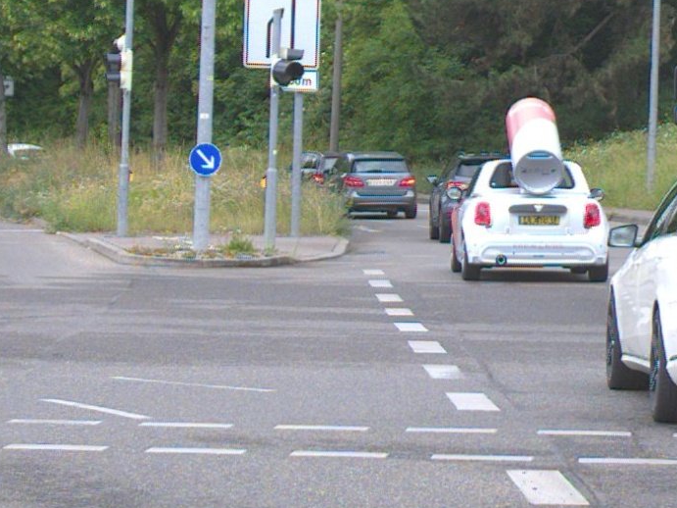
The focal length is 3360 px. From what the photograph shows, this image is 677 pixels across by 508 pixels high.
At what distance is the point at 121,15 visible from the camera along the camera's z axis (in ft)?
201

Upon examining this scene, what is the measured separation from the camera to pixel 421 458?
53.7 feet

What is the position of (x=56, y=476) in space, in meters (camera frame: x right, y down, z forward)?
(-1.27, 0.99, 15.13)

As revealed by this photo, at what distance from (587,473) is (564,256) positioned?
2269 centimetres

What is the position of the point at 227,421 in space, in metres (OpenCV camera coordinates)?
(-0.61, 0.91, 18.41)

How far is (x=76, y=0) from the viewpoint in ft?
202

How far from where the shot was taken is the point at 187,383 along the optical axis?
21468 mm

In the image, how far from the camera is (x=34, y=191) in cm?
6216

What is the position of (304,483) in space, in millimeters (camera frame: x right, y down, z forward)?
(-154, 1010, 14899)

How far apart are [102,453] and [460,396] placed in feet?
15.8

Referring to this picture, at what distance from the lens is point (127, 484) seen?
1463 cm

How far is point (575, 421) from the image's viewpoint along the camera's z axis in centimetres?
1869

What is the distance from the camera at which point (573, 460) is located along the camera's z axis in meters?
16.1

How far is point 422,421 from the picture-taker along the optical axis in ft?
61.0
